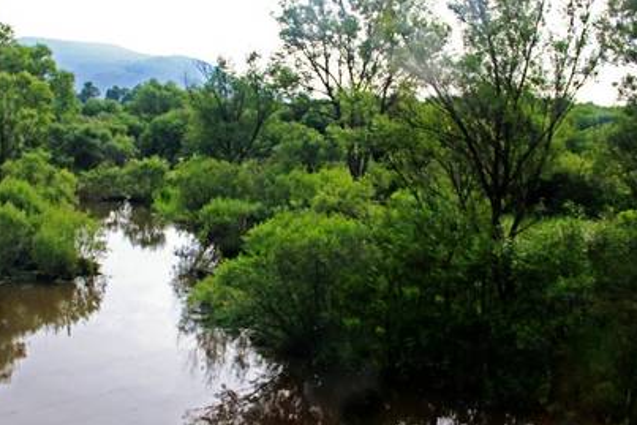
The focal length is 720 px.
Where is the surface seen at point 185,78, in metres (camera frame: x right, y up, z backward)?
(-7.80, 7.88, -42.07)

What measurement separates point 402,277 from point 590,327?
2.98 meters

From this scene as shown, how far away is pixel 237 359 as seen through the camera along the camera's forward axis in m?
14.5

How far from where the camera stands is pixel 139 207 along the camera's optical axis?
4372 centimetres

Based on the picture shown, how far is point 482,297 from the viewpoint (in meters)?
12.0

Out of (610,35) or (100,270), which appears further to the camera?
(100,270)

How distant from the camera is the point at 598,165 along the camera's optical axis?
13918 millimetres

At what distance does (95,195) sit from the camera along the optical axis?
4709cm

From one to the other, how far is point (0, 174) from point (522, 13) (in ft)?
80.4

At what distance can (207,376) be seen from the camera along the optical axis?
1336 cm

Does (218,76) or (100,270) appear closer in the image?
(100,270)

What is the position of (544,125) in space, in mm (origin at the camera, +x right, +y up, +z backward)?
(3987, 1535, -13177)

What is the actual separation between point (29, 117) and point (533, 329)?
26.1 meters

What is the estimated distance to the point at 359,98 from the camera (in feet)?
69.8

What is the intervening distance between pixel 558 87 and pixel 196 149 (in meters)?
28.6

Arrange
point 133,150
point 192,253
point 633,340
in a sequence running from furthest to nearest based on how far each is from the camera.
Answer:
point 133,150 > point 192,253 > point 633,340

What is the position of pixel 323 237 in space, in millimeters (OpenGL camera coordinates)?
(77, -456, -12989)

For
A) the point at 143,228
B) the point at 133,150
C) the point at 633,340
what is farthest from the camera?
the point at 133,150

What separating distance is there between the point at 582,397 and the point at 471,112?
522 centimetres

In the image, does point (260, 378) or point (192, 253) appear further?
point (192, 253)

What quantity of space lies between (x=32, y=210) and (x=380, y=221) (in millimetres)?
14279

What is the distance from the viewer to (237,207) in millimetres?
24438

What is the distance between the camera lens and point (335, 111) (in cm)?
3142
